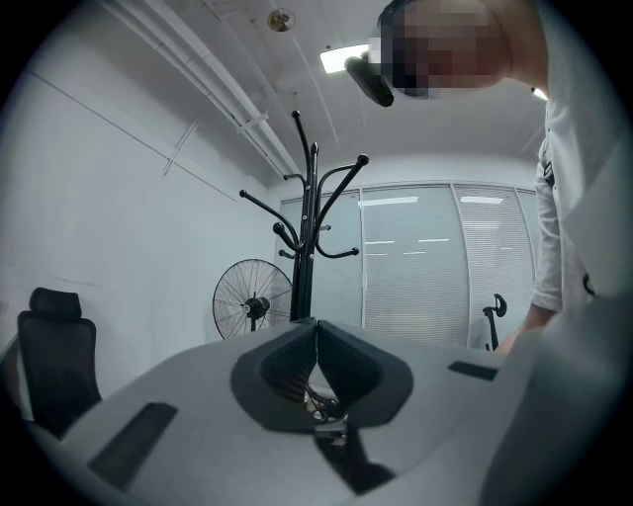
**Question:** Is the distance from the camera to the spot at pixel (341, 148) smaller than the distance from the camera to the spot at pixel (215, 220)? Reply YES or NO.
**Answer:** NO

**Question:** Is the distance from the camera to the spot at pixel (237, 140) smaller than the distance from the camera to the spot at pixel (449, 218)? Reply YES or NO.
**Answer:** NO

**Question:** Is the distance from the camera to the spot at pixel (280, 130) smaller than the distance from the camera to the spot at pixel (211, 303)? Reply YES or NO.
**Answer:** NO

**Question:** distance from camera to the spot at pixel (241, 185)? Use a full sentence.
**Answer:** From the lens, the spot at pixel (241, 185) is about 171 cm away.

**Question:** Can you estimate how far the spot at pixel (237, 140) is from the spot at pixel (449, 218)? Use a full sentence.
**Answer:** The straight-line distance between the spot at pixel (449, 218) and the spot at pixel (237, 140) is 272 cm.

**Question:** Distance between the spot at pixel (215, 220) and the spot at pixel (241, 185) please
Reply in plain English.
**Answer:** Straight-line distance, the spot at pixel (215, 220) to the spot at pixel (241, 185): 65 cm.

